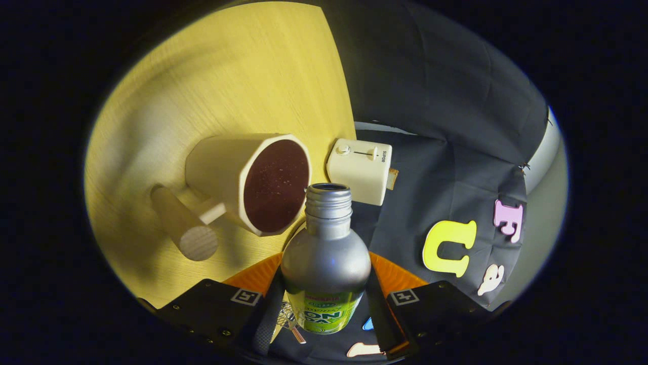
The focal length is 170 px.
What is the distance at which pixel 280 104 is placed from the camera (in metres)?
0.230

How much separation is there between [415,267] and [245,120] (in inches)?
29.63

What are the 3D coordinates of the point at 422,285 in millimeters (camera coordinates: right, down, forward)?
(61, 71, 76)

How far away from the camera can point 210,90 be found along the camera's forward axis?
0.119 meters

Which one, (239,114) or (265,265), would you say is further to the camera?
(239,114)

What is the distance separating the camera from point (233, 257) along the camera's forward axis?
0.673 feet

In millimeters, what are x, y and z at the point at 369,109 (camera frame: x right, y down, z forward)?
(211, -464, 739)

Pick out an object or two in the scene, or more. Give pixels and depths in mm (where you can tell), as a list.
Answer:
- small cream-coloured box (360, 170): 384 mm
- black cloth wall (435, 91): 476 mm
- cup (253, 182)
- wooden table (217, 75)
- round wooden handle (184, 230)
- bottle (326, 263): 89 mm

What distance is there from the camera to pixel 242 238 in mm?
221

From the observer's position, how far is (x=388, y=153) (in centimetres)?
37.0

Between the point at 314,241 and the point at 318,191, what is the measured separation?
35 millimetres

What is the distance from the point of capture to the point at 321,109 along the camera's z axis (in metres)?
0.344

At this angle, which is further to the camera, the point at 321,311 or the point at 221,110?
the point at 221,110

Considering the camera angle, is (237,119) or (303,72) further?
(303,72)

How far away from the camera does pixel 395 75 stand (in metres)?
0.487

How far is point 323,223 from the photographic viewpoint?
0.094 metres

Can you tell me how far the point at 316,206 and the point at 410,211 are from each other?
677 millimetres
